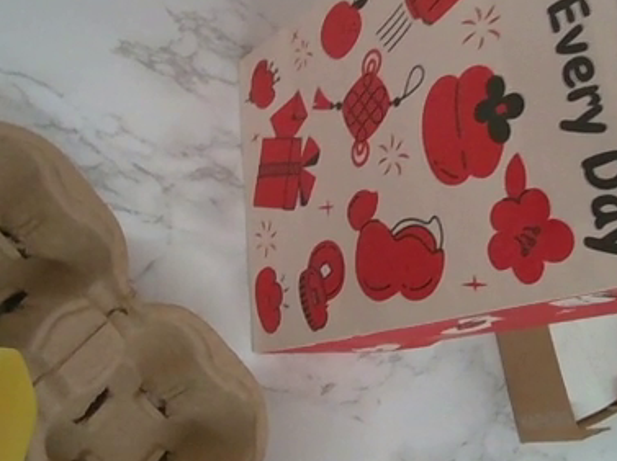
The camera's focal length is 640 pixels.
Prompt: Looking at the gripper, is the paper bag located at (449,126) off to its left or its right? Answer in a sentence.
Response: Relative to my fingers, the paper bag located at (449,126) is on my right.

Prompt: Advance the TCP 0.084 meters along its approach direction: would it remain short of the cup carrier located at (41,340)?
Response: yes

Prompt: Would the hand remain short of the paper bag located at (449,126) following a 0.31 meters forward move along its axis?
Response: no

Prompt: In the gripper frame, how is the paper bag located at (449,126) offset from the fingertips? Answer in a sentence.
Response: Using the gripper's own axes, the move from the fingertips to the paper bag located at (449,126) is 0.044 meters to the right, 0.053 meters down and 0.215 meters forward.

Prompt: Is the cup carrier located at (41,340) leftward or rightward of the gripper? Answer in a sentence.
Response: The lateral correction needed for the cup carrier located at (41,340) is to the left.

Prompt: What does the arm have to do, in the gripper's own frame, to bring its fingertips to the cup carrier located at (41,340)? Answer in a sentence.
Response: In the end effector's own frame, reaching the cup carrier located at (41,340) takes a move of 0.131 meters to the left, 0.114 meters down and 0.129 meters forward.

